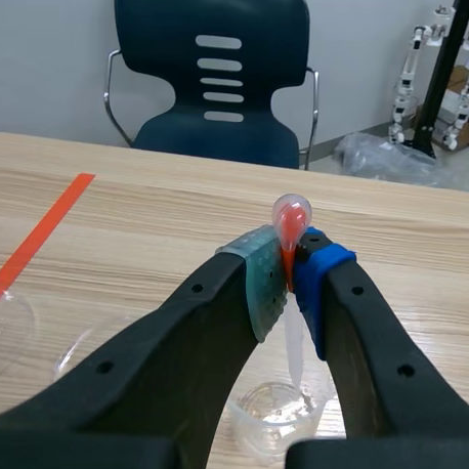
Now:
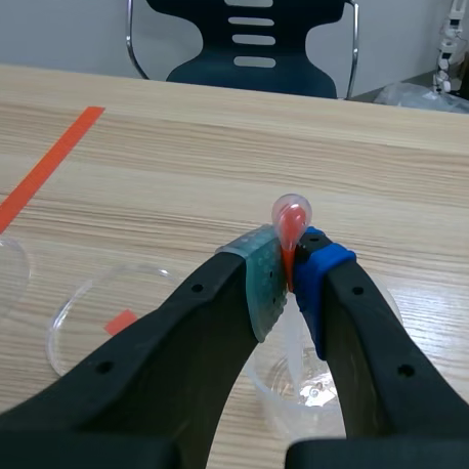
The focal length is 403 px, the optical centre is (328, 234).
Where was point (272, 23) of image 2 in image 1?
[241, 83]
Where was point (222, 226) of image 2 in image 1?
hidden
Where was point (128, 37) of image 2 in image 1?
[106, 93]
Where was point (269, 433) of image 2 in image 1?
[239, 452]
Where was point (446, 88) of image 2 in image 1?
[400, 139]
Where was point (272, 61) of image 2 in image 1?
[240, 116]
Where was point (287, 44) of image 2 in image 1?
[254, 102]
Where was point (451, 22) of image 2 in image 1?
[403, 82]
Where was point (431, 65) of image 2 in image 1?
[386, 117]
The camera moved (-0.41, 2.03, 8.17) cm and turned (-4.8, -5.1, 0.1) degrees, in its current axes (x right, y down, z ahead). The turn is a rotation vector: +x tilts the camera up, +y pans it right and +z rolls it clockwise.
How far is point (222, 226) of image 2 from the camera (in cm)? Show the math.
Same point in image 1: hidden, so can't triangulate
Depth by eye ≈ 33.3 cm
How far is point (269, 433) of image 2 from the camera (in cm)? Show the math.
Same point in image 1: (239, 452)
Lens distortion: small
Corrected for the turn = (239, 452) rotated by (4.8, 5.1, -0.1) degrees = (279, 407)
Parallax in y = 407 - 433 = -26 px
Pixels from centre = 407 - 234 = 173 px
Depth = (focal length * move down - pixels from centre * move ahead) / parallax = (403 * 2.03 - 173 * 8.17) / (-26) = (818.09 - 1413.41) / (-26) = -595.32 / (-26) = 22.9 cm
